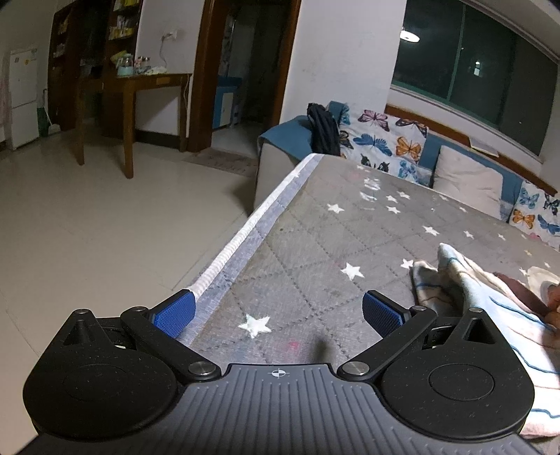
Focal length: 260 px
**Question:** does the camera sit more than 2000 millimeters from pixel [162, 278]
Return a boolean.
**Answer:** false

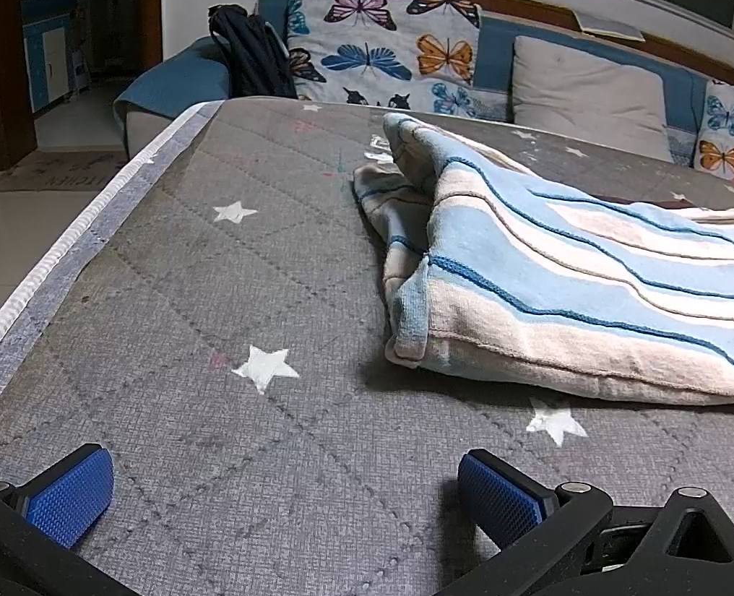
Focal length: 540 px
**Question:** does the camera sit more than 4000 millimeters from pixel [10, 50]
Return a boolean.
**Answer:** false

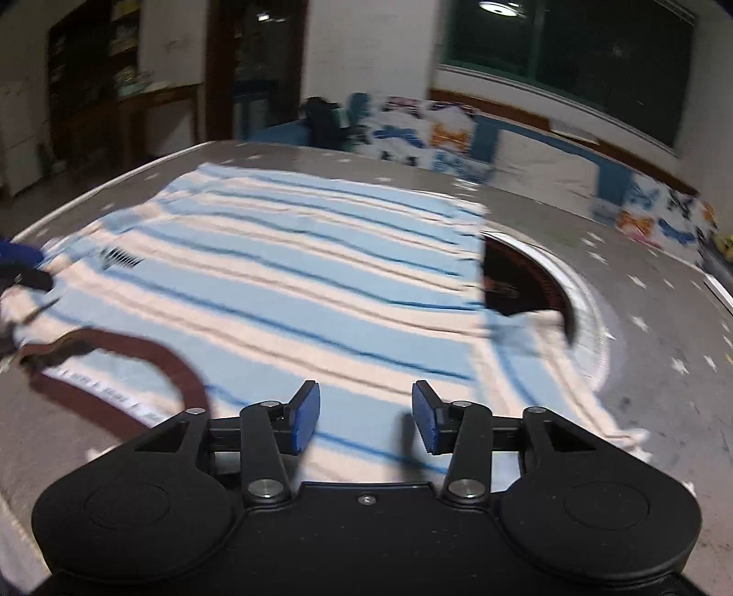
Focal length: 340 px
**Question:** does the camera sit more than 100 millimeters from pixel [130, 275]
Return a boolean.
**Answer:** true

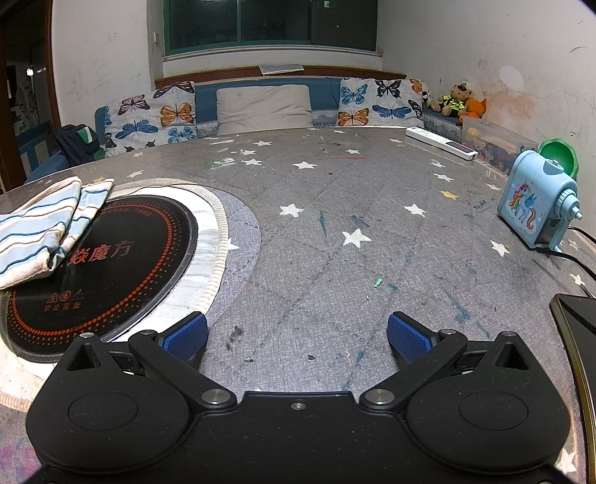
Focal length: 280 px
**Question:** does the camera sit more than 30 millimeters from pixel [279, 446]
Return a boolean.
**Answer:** true

